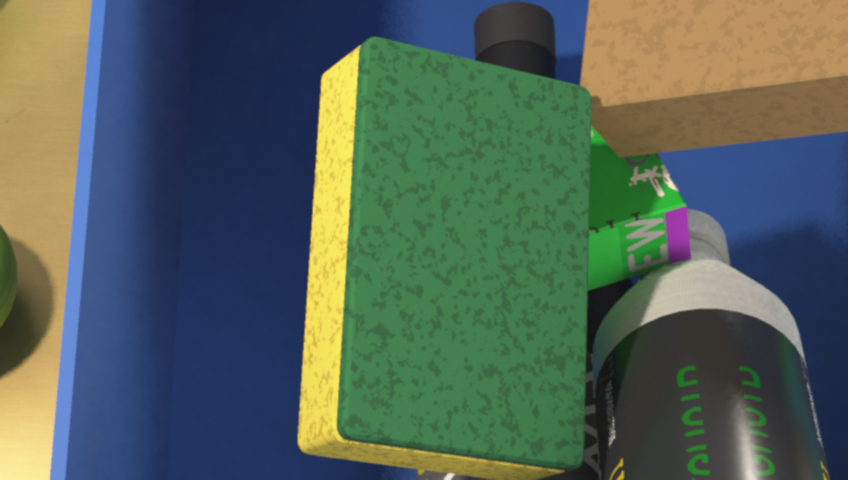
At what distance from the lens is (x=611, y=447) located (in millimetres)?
535

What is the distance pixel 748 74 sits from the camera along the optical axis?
54.2 centimetres

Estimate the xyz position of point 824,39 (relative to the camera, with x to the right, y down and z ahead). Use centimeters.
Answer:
(11.3, -5.7, 53.5)

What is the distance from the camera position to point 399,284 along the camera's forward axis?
514 mm

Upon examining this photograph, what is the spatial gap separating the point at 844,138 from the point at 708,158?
53 millimetres

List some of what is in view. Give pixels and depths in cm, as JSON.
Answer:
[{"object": "bottle", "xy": [703, 376], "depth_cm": 53.0}]

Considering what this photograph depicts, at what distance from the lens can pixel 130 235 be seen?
1.949 feet

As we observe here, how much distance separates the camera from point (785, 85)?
0.54 meters

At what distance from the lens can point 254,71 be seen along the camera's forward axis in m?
0.74

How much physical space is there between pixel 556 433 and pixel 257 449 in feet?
0.57

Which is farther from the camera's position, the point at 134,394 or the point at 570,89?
the point at 134,394

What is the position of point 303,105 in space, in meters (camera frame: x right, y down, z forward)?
(-0.047, -0.052, 0.736)

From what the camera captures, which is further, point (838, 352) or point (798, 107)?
point (838, 352)

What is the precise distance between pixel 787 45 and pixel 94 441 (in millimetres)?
225

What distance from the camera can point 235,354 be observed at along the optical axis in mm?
686

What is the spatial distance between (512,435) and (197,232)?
227mm

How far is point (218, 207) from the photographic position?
2.346 ft

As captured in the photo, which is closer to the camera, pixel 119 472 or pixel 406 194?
pixel 406 194
